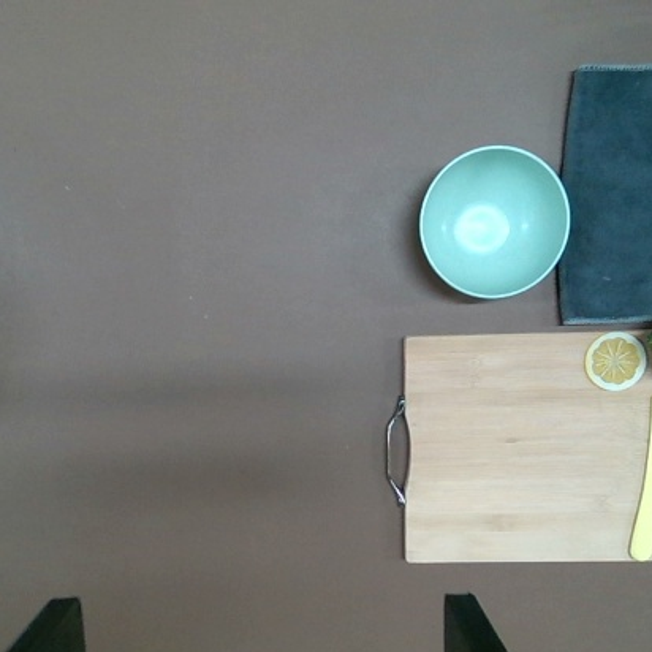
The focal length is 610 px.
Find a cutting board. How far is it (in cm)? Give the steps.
Location: (529, 454)
Endpoints: (572, 331), (572, 561)
Span in the image = 561 − 331 = 230 px
True span ≈ 23.9 cm
Distance from the camera = focal length × true span / span in the image = 610 × 23.9 / 230 = 63.4 cm
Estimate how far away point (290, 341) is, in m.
0.62
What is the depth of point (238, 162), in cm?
59.5
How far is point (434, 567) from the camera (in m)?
0.65
